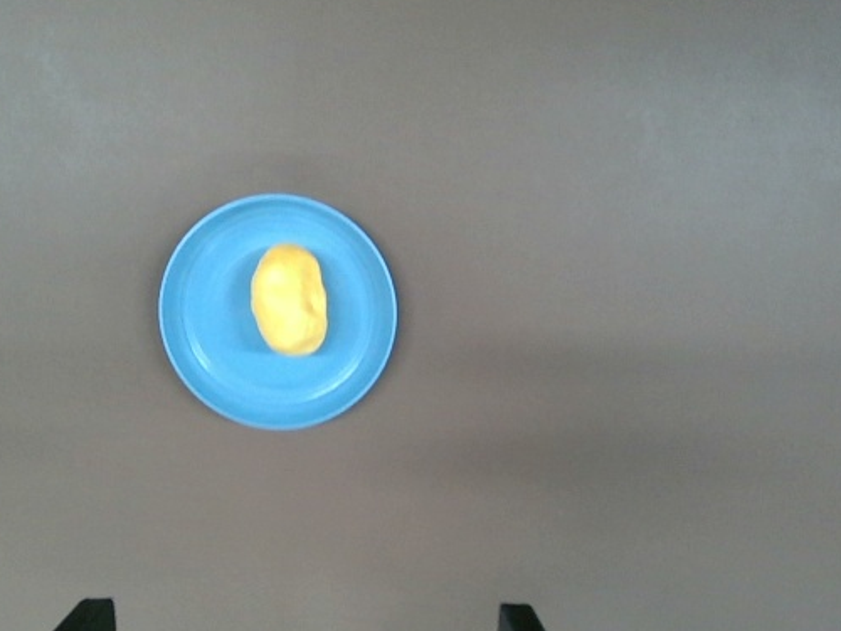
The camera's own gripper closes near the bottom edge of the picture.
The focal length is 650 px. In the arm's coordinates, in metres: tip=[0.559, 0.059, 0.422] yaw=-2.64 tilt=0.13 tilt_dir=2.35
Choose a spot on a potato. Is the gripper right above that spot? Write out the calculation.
Potato: at (288, 298)
Where the gripper would land: (320, 342)
Gap right in the image: about -0.024 m
Gap up in the image: about 0.038 m
Image right, in the arm's axes = (cos(yaw), sin(yaw)) = (cos(-2.64), sin(-2.64)) = (-0.877, -0.481)
Image up, in the arm's axes = (-sin(yaw), cos(yaw)) = (0.481, -0.877)
Move = gap right * image right + gap up * image up = -0.024 * (-0.877, -0.481) + 0.038 * (0.481, -0.877) = (0.039, -0.022) m
Goal = tip + move = (0.559, 0.059) + (0.039, -0.022) = (0.598, 0.037) m
Distance to move = sqrt(0.039^2 + (-0.022)^2) = 0.045 m
Lined up (within 0.02 m)? 0.045 >= 0.02, so no
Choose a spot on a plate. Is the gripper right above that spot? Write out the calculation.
Plate: at (200, 354)
Where the gripper would land: (320, 342)
Gap right in the image: about -0.104 m
Gap up in the image: about -0.015 m
Image right, in the arm's axes = (cos(yaw), sin(yaw)) = (cos(-2.64), sin(-2.64)) = (-0.877, -0.481)
Image up, in the arm's axes = (-sin(yaw), cos(yaw)) = (0.481, -0.877)
Move = gap right * image right + gap up * image up = -0.104 * (-0.877, -0.481) + (-0.015) * (0.481, -0.877) = (0.084, 0.063) m
Goal = tip + move = (0.559, 0.059) + (0.084, 0.063) = (0.643, 0.122) m
Distance to move = sqrt(0.084^2 + 0.063^2) = 0.105 m
Lined up (within 0.02 m)? 0.105 >= 0.02, so no
